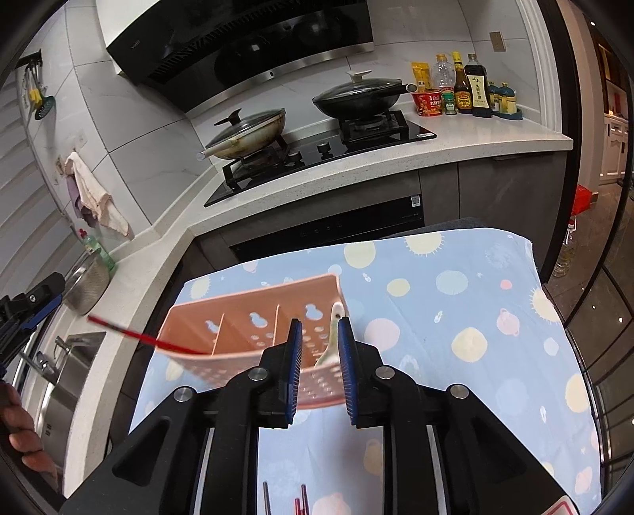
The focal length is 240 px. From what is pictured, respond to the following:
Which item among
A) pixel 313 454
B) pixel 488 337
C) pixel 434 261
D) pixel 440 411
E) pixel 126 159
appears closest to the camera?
pixel 440 411

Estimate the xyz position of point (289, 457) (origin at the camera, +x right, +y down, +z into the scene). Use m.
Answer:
(-0.033, 0.211, 0.210)

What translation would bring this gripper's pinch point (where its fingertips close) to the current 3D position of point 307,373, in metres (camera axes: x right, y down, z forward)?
(-0.010, 0.051, 0.059)

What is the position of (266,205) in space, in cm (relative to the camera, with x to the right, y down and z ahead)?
(-13.5, -15.9, 62.2)

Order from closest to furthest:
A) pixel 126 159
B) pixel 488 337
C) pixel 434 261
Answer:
pixel 488 337, pixel 434 261, pixel 126 159

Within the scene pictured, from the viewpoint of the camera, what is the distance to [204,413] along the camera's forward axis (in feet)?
0.21

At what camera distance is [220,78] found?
2.414 ft

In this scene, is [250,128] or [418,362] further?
[250,128]

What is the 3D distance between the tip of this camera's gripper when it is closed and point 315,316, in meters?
0.10

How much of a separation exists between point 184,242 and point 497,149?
91.7cm

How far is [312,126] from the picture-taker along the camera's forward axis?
0.98m

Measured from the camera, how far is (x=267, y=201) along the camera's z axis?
0.61 meters

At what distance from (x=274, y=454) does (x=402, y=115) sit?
2.904ft

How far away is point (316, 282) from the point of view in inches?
7.83

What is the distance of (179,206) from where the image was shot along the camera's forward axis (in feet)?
2.63

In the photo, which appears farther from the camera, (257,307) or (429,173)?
(429,173)

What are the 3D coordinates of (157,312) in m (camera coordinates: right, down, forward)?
(-0.382, 0.110, 0.486)

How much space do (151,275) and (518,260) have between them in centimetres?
77.0

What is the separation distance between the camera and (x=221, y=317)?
0.775ft

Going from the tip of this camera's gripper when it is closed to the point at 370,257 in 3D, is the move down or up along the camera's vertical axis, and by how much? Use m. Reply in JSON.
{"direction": "up", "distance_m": 0.051}

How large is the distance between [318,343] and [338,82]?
106.7 centimetres

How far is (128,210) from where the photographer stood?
62.1 cm

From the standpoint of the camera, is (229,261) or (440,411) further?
(229,261)

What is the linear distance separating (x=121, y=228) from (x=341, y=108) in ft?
2.77

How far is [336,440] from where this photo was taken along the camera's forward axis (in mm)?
213

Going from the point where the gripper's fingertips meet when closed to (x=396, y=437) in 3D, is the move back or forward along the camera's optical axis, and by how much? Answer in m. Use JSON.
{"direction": "back", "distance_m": 0.079}

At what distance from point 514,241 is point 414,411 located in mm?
411
